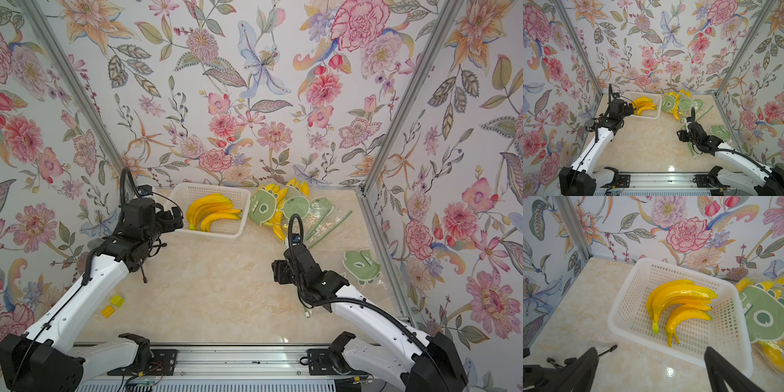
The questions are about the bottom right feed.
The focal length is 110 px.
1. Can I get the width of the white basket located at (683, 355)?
353 mm
